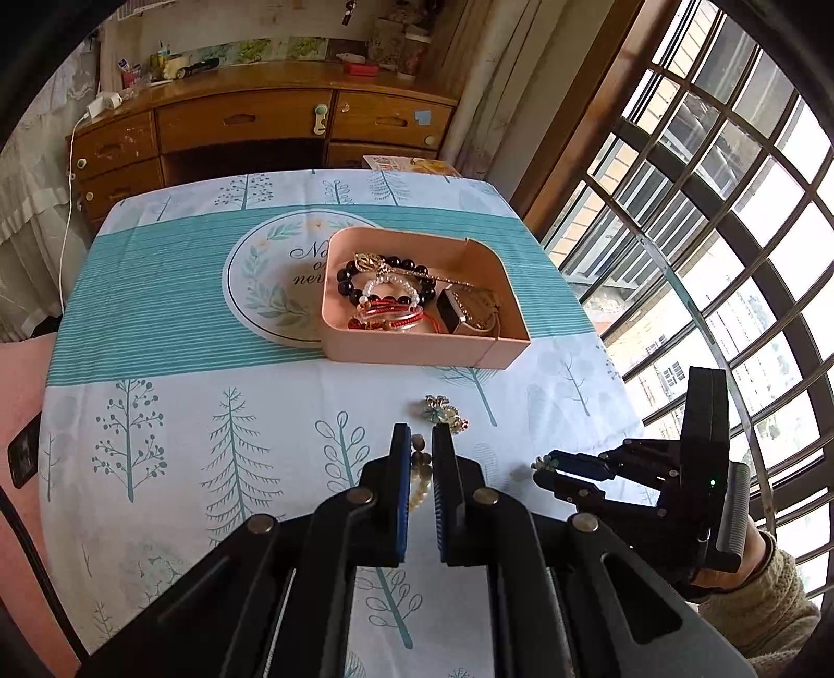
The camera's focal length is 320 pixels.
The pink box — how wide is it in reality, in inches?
7.3 inches

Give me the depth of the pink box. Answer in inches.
13.6 inches

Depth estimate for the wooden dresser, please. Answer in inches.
23.5 inches

